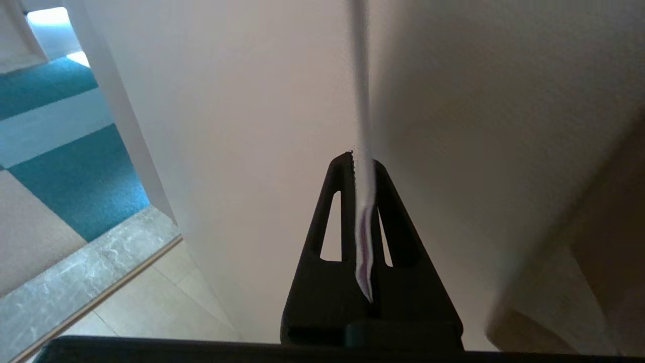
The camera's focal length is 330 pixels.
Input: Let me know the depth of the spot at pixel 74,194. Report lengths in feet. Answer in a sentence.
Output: The spot at pixel 74,194 is at a depth of 4.3 feet.
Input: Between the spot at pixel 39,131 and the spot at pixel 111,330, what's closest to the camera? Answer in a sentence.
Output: Between the spot at pixel 111,330 and the spot at pixel 39,131, the nearer to the camera turns out to be the spot at pixel 111,330.
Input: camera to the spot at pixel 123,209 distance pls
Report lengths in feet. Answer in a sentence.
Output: The spot at pixel 123,209 appears at a camera distance of 4.1 feet.
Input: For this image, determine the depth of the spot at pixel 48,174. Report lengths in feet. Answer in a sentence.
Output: The camera sees the spot at pixel 48,174 at a depth of 4.6 feet.
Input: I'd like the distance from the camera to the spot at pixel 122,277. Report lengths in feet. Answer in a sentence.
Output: In camera coordinates, the spot at pixel 122,277 has a depth of 3.4 feet.
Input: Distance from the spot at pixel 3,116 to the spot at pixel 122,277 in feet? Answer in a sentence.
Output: The 3D distance between the spot at pixel 122,277 and the spot at pixel 3,116 comes to 4.6 feet.
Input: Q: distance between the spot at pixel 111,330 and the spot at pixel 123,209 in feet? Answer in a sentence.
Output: The direct distance between the spot at pixel 111,330 and the spot at pixel 123,209 works out to 1.6 feet.
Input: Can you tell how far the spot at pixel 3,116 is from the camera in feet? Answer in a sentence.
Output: The spot at pixel 3,116 appears at a camera distance of 5.6 feet.
